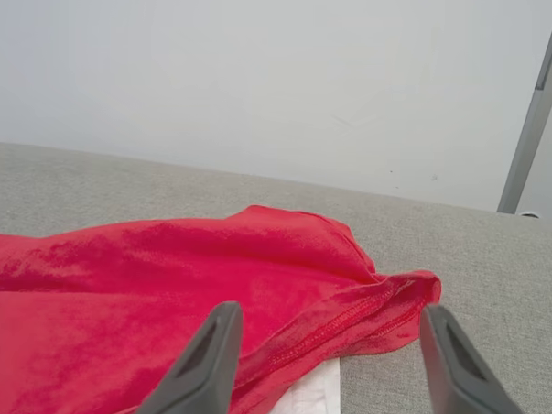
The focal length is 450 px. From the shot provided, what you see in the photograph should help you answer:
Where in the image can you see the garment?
(62, 321)

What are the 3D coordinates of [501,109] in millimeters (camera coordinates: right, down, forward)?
(297, -129, 583)

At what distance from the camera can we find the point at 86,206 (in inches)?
15.84

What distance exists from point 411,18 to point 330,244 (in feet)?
1.34

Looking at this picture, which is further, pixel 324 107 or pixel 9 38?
pixel 9 38

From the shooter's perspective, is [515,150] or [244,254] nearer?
[244,254]

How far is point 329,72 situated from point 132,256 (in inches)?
17.49

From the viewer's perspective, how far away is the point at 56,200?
1.364 ft

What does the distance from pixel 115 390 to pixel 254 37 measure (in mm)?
542

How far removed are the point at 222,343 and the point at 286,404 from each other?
0.15 m

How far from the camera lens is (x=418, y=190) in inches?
26.40

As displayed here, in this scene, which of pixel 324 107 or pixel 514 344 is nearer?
pixel 514 344

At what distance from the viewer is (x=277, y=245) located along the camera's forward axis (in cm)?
28.5

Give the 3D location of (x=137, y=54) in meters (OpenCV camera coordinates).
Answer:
(-0.201, -0.222, 0.705)

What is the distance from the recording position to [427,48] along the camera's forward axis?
0.58 metres

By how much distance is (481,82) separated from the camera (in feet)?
1.89

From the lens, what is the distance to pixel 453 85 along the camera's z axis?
0.59 m

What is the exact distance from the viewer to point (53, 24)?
72.2 cm
